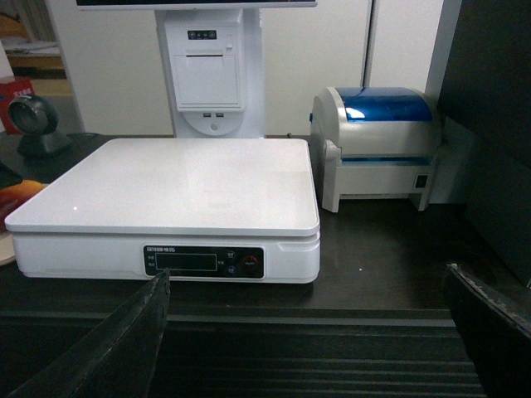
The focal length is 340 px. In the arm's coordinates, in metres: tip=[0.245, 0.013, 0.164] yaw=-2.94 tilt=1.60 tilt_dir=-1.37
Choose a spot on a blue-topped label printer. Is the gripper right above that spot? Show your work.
Blue-topped label printer: pixel (377, 145)
Going straight down, the gripper lands: below the image
Error right in the image ≈ 0.141 m
Error up in the image ≈ 0.395 m
Image right, in the arm's axes = (cos(yaw), sin(yaw)) = (cos(-2.94), sin(-2.94)) = (-0.980, -0.200)
Image up, in the arm's axes = (-sin(yaw), cos(yaw)) = (0.200, -0.980)
Move = error right × image right + error up × image up = 0.141 × (-0.980, -0.200) + 0.395 × (0.200, -0.980) = (-0.059, -0.415) m
New position = tip + move = (0.245, 0.013) + (-0.059, -0.415) = (0.186, -0.402) m
Distance to move = √((-0.059)² + (-0.415)²) = 0.419 m
Lined up (within 0.02 m)? 0.419 ≥ 0.02, so no
